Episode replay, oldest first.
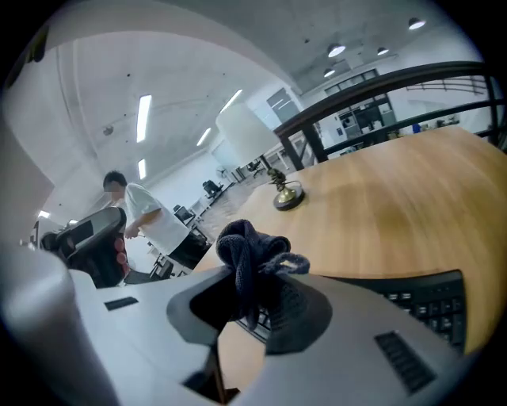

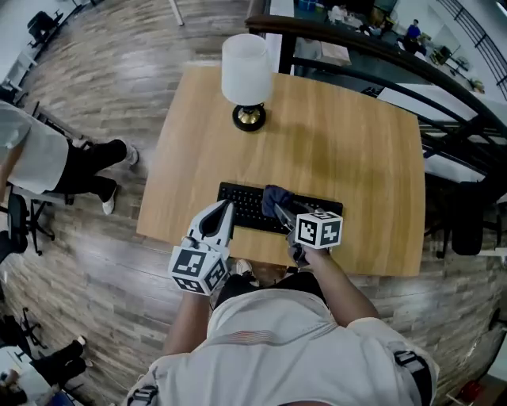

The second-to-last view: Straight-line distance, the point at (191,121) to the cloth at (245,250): 5585 mm.
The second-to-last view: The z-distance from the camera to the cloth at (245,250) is 86 mm.
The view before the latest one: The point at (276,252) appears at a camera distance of 98 mm.
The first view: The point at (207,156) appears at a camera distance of 5760 mm.
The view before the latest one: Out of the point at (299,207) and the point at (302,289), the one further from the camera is the point at (299,207).
